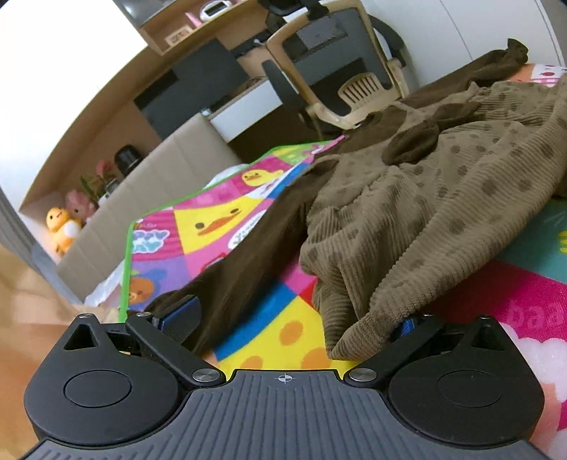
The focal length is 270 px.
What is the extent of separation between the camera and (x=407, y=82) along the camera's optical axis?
3.618ft

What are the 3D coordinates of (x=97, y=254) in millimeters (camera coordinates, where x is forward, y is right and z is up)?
(1348, -1148, -146)

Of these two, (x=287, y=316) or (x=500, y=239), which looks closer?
(x=500, y=239)

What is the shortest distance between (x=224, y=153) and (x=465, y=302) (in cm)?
132.2

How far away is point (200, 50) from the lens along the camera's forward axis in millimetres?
1450

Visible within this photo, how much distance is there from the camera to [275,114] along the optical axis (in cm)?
146.2

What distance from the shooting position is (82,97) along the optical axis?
3.550 feet

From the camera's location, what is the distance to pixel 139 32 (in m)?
1.03

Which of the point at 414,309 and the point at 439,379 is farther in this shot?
the point at 414,309

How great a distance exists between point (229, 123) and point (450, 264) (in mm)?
1387

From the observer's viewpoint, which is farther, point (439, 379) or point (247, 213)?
point (247, 213)

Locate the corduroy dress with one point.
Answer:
[426, 198]

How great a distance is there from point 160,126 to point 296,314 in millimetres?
1731

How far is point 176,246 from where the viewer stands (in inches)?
19.83

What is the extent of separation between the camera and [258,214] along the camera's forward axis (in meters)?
0.47

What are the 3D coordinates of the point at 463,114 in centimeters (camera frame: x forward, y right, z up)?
(23.5, 20.7, 13.5)

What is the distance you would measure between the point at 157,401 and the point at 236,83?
1.82 metres

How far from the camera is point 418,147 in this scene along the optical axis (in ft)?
0.78
